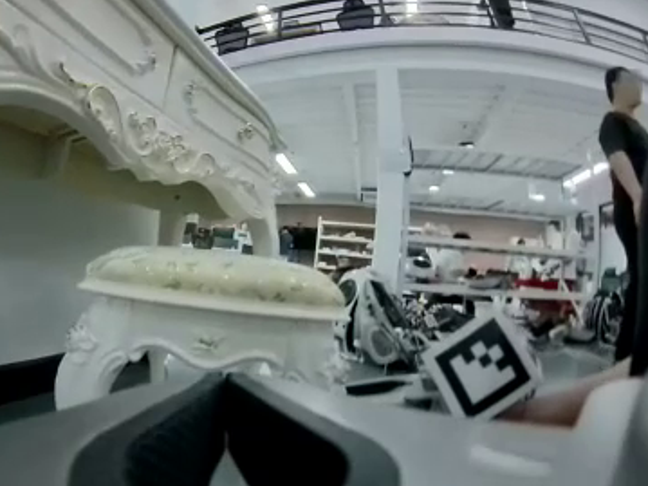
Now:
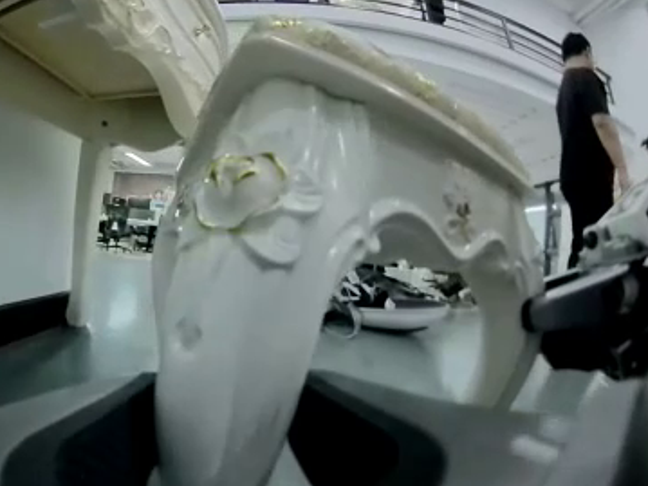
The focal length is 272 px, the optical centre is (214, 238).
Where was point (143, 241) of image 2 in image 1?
hidden
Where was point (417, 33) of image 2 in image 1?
[483, 42]
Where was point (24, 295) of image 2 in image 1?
hidden
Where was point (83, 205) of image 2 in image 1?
hidden
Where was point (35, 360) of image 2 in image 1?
hidden
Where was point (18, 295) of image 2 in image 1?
hidden
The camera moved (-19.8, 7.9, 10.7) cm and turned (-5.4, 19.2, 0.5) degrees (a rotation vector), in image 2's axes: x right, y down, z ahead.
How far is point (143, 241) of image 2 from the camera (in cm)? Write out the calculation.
Match in image 1: hidden, so can't triangulate
Depth ≈ 567.2 cm
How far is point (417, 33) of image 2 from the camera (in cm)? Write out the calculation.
Match in image 1: (483, 42)
Lens distortion: too large to triangulate
Depth ≈ 209.2 cm
